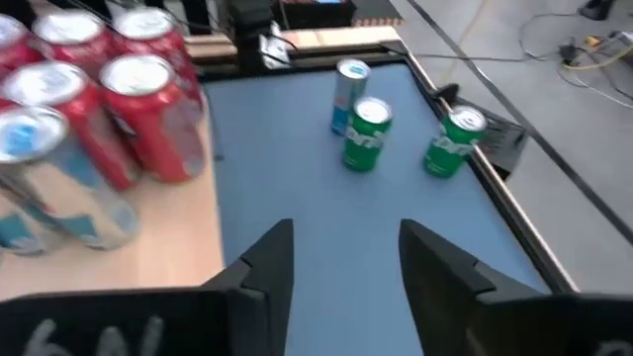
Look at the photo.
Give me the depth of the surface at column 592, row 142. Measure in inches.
74.6 in
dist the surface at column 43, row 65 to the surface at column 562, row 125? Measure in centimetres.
245.9 cm
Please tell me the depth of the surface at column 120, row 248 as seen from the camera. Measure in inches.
11.9 in
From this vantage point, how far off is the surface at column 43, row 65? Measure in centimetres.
26.5 cm
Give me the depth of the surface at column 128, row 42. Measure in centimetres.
30.5 cm
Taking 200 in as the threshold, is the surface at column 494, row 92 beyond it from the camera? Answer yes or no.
No
